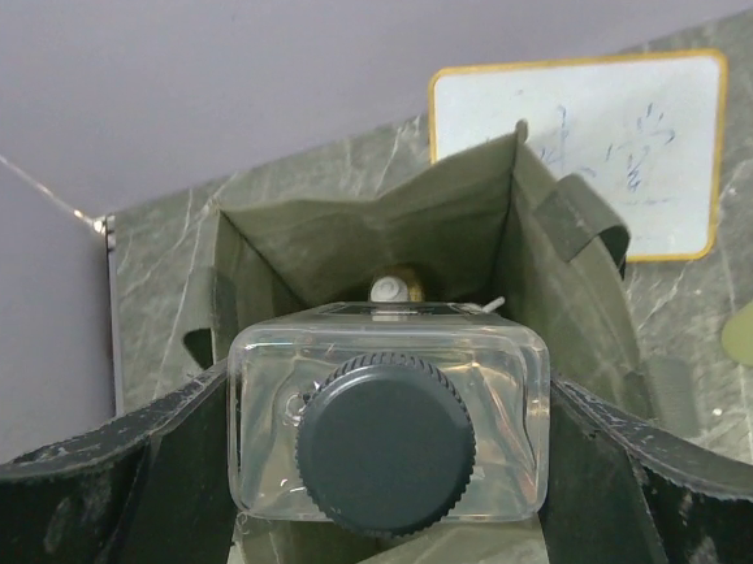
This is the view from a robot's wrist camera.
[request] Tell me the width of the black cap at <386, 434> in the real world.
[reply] About 33 mm
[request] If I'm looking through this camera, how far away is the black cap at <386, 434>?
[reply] About 94 mm
